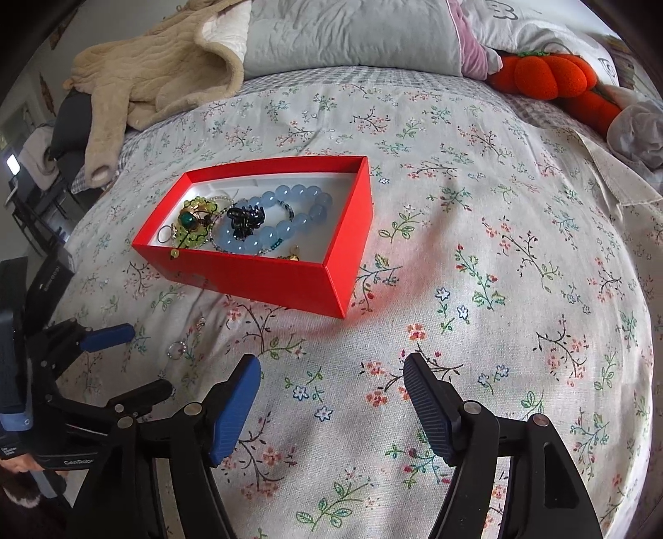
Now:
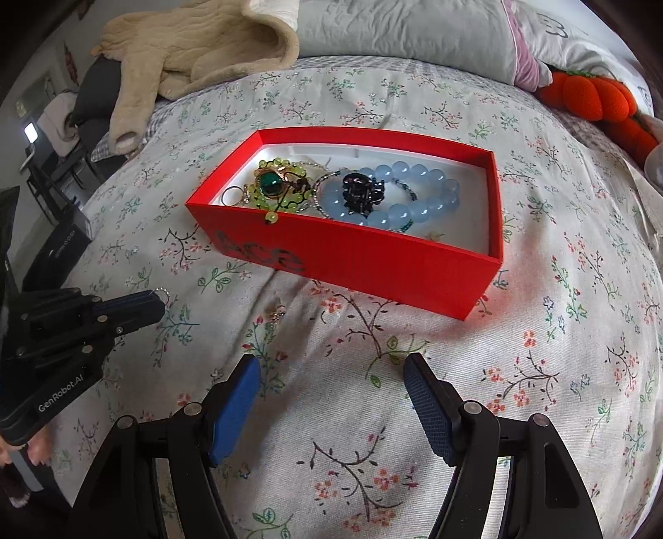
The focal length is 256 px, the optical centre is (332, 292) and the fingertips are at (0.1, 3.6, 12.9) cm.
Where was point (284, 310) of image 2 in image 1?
[204, 321]
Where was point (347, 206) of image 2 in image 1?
[234, 233]
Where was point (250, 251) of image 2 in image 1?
[182, 276]
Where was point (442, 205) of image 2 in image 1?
[306, 220]
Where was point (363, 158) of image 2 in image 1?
[261, 185]
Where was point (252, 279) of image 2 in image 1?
[186, 298]
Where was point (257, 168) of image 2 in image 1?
[182, 207]
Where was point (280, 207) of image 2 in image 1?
[191, 240]
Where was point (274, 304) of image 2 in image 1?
[198, 317]
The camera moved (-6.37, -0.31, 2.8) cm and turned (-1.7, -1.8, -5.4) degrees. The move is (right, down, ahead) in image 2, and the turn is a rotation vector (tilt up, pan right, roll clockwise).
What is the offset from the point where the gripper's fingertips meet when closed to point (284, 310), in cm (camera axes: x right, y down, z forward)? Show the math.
Match in image 1: (204, 321)
Lens distortion: too large to triangulate
Depth: about 15.1 cm
Right of the camera = (x - centre x) * depth / focal length = (284 - 332) * 15.1 / 256 = -2.8 cm
Down from the camera = (y - centre y) * depth / focal length = (310 - 292) * 15.1 / 256 = 1.1 cm
From the fingertips = (right, down, depth) - fingertips = (-2.8, 1.1, 15.1) - (0.1, 3.6, 12.9) = (-2.9, -2.5, 2.2) cm
Between the fingers? no
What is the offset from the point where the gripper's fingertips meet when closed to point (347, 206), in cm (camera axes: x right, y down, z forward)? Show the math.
Match in image 1: (234, 233)
Lens distortion: too large to triangulate
Depth: about 13.0 cm
Right of the camera = (x - centre x) * depth / focal length = (347 - 332) * 13.0 / 256 = 0.8 cm
Down from the camera = (y - centre y) * depth / focal length = (206 - 292) * 13.0 / 256 = -4.4 cm
From the fingertips = (right, down, depth) - fingertips = (0.8, -4.4, 13.0) - (0.1, 3.6, 12.9) = (0.7, -8.0, 0.1) cm
Between the fingers? no
